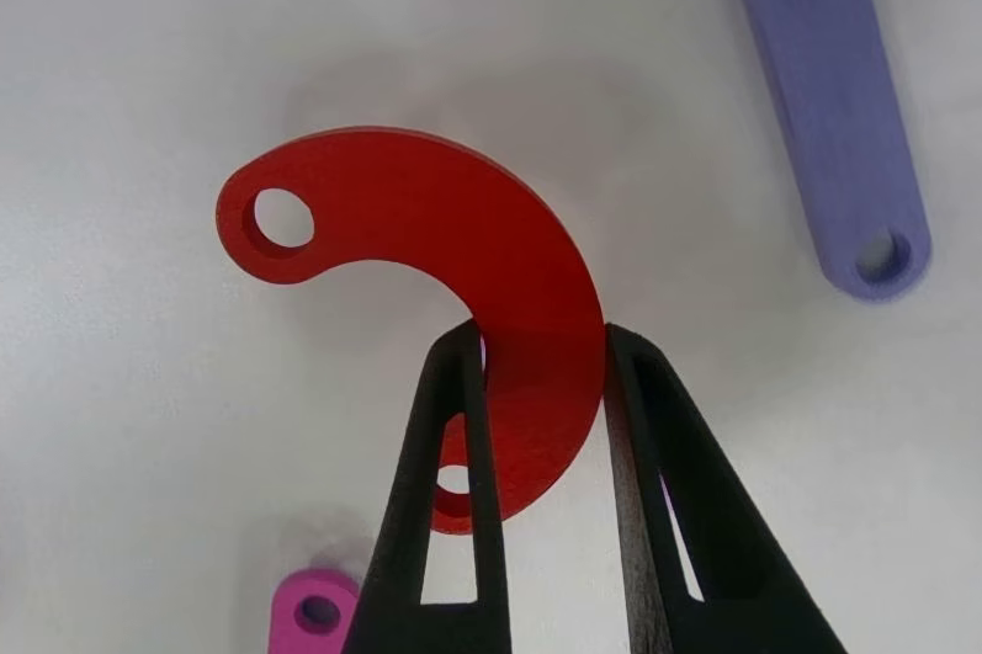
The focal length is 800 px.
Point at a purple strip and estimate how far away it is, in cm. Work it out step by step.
Position in the image: (834, 121)
Edges: (781, 131), (897, 97)
Apparent size = √((897 − 781)² + (131 − 97)²) = 121 px
Actual size ≈ 2.0 cm
Depth = focal length × actual size ÷ apparent size = 800 × 2.0 ÷ 121 = 13.2 cm
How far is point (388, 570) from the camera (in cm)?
8.3
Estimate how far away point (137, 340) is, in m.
0.158
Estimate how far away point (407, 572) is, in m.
0.083
